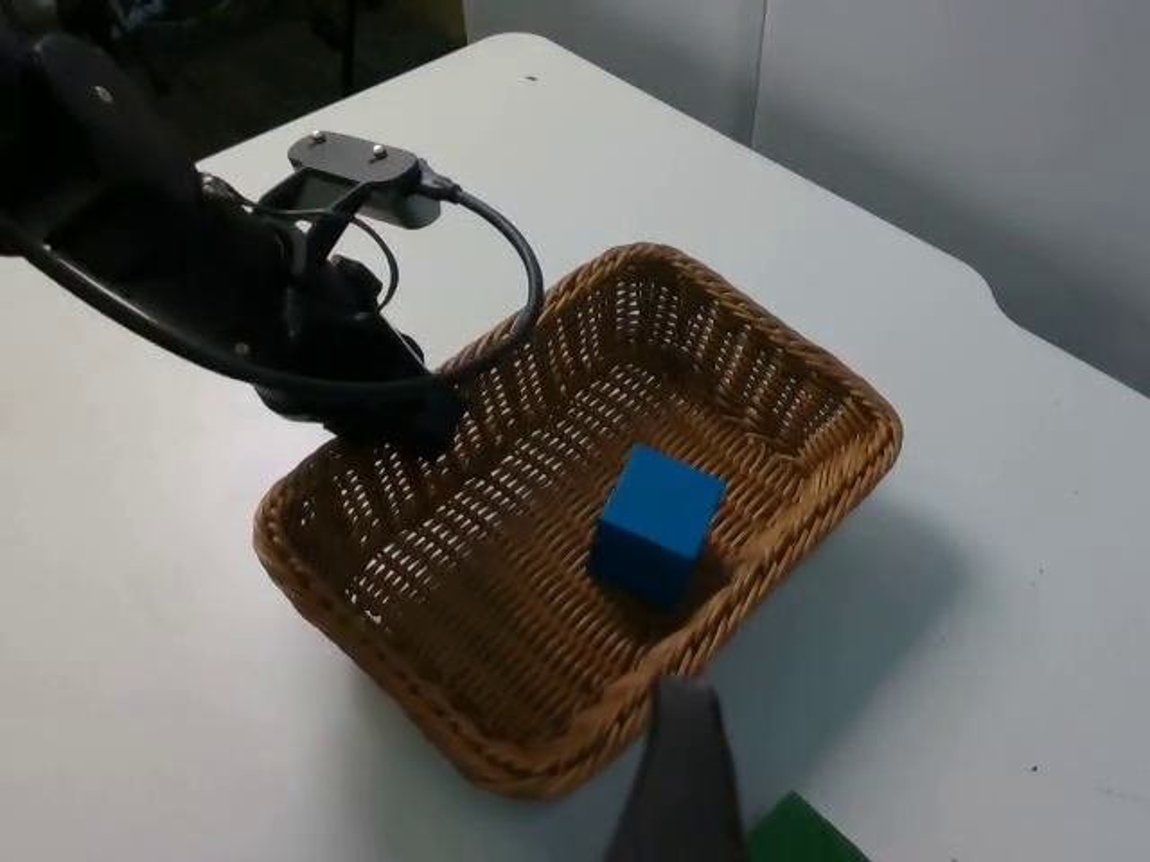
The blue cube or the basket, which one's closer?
The blue cube is closer to the camera.
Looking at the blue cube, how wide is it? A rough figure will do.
I'd say 0.05 metres.
